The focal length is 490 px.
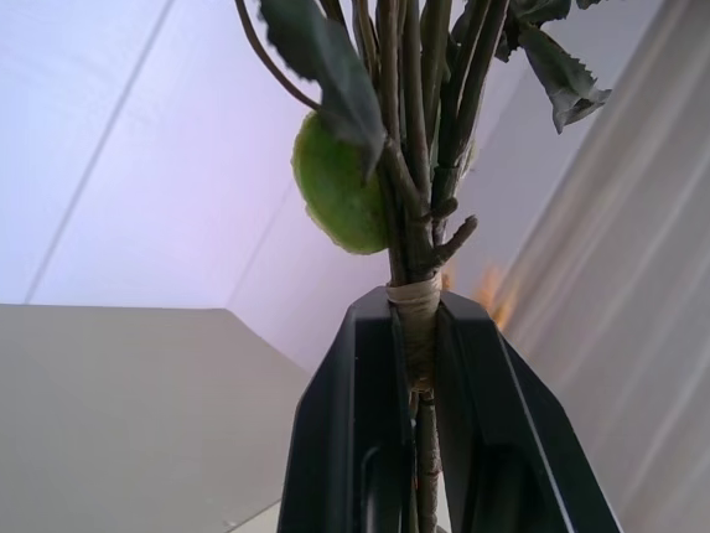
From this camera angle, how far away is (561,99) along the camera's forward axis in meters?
0.121

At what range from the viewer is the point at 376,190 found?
0.087m

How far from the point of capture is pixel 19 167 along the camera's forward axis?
53.4 cm

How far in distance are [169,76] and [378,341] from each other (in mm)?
652

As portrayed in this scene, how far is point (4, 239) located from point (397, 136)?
630 mm

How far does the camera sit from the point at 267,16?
0.247 feet

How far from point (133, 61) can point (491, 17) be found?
1.997ft

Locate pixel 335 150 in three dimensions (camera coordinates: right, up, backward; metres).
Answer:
(-0.003, 0.020, -0.086)

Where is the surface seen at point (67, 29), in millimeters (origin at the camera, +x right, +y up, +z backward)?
(-298, 247, -505)

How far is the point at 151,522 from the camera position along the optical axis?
1.321 feet

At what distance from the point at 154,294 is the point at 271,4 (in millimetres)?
801

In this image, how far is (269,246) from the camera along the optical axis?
3.296ft

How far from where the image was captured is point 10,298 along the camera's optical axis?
602mm

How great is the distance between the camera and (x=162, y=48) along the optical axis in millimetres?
601

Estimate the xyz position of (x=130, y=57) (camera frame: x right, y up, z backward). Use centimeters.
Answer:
(-26.4, 24.6, -57.4)

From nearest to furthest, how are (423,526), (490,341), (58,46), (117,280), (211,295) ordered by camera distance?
(490,341) < (423,526) < (58,46) < (117,280) < (211,295)

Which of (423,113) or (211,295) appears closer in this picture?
(423,113)

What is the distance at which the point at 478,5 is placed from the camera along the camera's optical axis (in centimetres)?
8.0

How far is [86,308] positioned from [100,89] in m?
0.311

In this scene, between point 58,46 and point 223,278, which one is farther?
point 223,278

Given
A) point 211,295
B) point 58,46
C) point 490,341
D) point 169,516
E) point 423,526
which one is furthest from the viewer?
point 211,295

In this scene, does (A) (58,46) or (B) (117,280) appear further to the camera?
(B) (117,280)

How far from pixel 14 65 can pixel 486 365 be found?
0.585 metres
